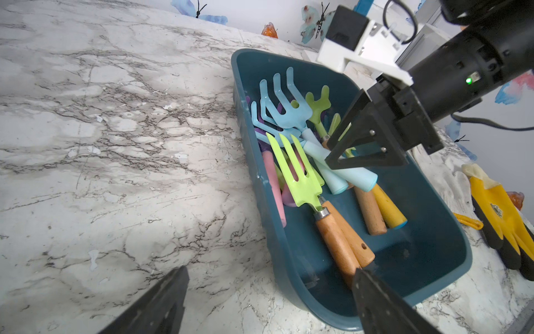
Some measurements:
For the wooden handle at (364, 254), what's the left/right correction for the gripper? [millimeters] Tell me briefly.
Estimate: 103 millimetres right.
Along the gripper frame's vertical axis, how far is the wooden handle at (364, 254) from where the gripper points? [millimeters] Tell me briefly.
Move the gripper 81 millimetres down.
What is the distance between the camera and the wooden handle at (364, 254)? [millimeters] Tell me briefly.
The depth is 204 millimetres.
